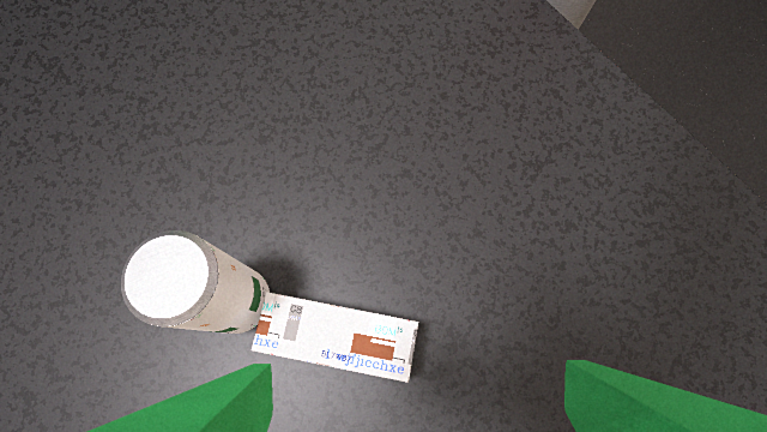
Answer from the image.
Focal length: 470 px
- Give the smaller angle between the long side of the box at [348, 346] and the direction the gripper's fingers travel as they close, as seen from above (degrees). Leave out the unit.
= 12
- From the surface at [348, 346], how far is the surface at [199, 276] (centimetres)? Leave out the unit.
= 12.5
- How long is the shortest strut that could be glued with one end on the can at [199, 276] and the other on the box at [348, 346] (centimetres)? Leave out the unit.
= 0.4
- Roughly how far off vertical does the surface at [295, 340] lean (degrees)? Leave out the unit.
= 90
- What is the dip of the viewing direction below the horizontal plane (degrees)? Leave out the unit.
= 74
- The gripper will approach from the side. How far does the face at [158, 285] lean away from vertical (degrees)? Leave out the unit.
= 90
